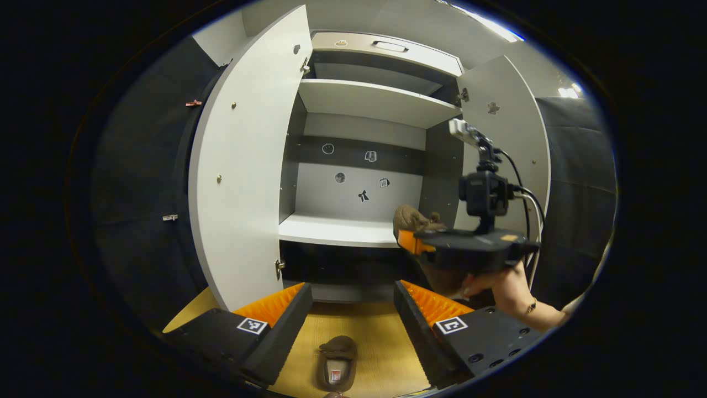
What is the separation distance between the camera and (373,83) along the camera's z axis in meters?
0.569

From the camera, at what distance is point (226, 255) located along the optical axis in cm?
17.0

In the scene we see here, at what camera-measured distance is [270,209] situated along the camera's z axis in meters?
0.330

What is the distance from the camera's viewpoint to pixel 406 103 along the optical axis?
0.444 meters

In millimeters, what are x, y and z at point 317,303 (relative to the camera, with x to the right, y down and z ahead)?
(-124, 400, 512)

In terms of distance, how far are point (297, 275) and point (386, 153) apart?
57.2 centimetres

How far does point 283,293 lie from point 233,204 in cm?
14.7

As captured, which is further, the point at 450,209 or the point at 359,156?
the point at 359,156

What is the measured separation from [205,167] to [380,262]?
0.649 m

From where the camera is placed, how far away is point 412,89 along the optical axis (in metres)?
0.561

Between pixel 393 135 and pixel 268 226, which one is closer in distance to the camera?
pixel 268 226

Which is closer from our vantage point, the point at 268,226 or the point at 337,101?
the point at 268,226

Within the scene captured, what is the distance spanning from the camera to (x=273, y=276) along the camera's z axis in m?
0.337

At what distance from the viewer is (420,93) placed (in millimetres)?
586

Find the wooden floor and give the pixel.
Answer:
[381, 354]

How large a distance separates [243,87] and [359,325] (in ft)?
2.204

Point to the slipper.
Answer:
(411, 218)

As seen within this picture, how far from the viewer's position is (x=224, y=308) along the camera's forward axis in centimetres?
14.4

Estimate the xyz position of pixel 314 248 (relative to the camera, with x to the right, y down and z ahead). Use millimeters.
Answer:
(-154, 207, 665)
